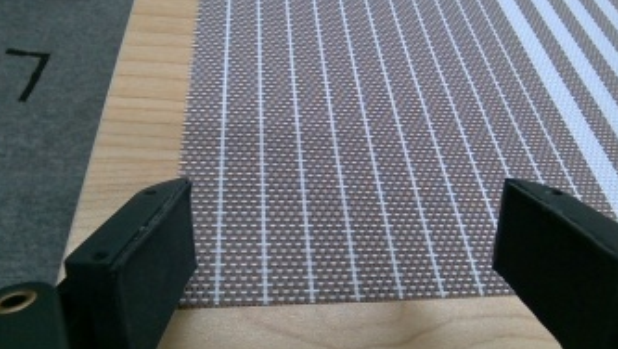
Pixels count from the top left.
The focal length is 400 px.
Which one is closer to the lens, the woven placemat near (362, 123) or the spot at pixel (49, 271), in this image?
the woven placemat near (362, 123)

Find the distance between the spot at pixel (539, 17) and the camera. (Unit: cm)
21.1 cm

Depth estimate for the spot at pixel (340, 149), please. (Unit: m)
0.141 m

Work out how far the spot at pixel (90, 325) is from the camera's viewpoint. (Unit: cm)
6.4 cm

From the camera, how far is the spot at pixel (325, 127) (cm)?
14.6 cm

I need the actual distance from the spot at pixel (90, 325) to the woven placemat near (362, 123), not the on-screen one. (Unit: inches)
4.4 in

